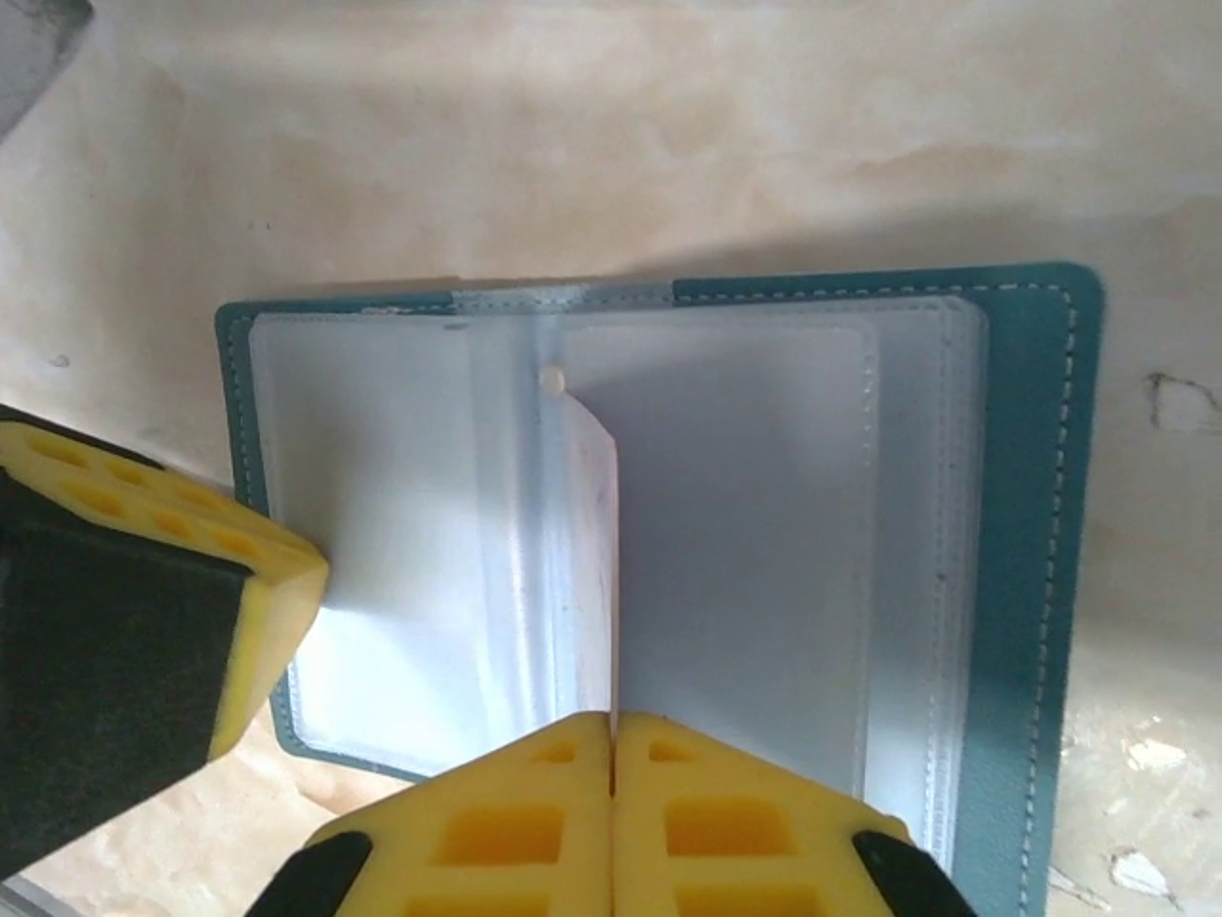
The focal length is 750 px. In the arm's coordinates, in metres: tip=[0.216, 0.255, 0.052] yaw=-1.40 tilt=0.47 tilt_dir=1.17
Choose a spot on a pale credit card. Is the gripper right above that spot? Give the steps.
Pale credit card: at (596, 545)
Going straight down, the gripper lands at: (711, 620)
Offset right in the image ≈ -0.020 m
Offset up in the image ≈ 0.013 m
Image right, in the arm's axes = (cos(yaw), sin(yaw)) = (cos(-1.40), sin(-1.40)) = (0.170, -0.985)
Image up, in the arm's axes = (-sin(yaw), cos(yaw)) = (0.985, 0.170)
Move = offset right × image right + offset up × image up = -0.020 × (0.170, -0.985) + 0.013 × (0.985, 0.170) = (0.009, 0.022) m
New position = tip + move = (0.216, 0.255) + (0.009, 0.022) = (0.225, 0.277) m
Distance to move = √(0.009² + 0.022²) = 0.024 m
Lined up (within 0.02 m)? 0.024 ≥ 0.02, so no
